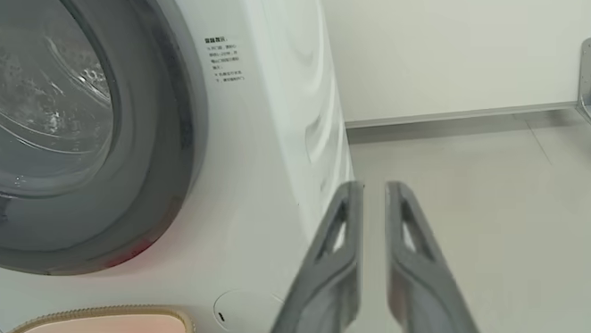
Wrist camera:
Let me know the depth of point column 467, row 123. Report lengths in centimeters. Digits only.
116.7

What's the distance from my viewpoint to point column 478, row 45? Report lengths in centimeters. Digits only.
95.5

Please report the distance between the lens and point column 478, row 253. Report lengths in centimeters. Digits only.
71.7

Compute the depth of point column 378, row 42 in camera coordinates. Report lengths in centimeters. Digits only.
100.0

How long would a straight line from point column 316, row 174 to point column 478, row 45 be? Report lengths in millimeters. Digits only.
597

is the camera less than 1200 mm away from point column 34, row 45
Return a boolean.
true

